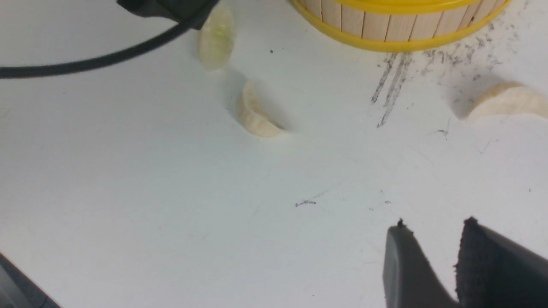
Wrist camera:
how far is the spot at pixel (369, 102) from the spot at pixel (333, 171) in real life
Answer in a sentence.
Taking depth into account, the spot at pixel (333, 171) and the spot at pixel (369, 102) are 0.065 m apart.

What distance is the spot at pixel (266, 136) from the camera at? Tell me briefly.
The spot at pixel (266, 136) sits 0.325 m from the camera.

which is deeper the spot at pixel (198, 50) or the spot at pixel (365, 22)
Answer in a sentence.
Of the two, the spot at pixel (198, 50) and the spot at pixel (365, 22), the farther is the spot at pixel (198, 50).

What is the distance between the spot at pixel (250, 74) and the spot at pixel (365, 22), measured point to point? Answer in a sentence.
A string stretched from the spot at pixel (250, 74) to the spot at pixel (365, 22) would measure 0.107 m.

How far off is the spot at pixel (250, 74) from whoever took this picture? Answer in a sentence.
The scene depth at the spot at pixel (250, 74) is 0.343 m.

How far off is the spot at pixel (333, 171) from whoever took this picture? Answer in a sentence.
Relative to the camera, the spot at pixel (333, 171) sits at a depth of 0.312 m.

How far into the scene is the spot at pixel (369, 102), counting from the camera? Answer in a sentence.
From the viewpoint of this photo, the spot at pixel (369, 102) is 0.322 m away.

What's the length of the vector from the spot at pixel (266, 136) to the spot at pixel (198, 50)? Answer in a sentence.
The distance separating the spot at pixel (266, 136) and the spot at pixel (198, 50) is roughly 0.108 m.

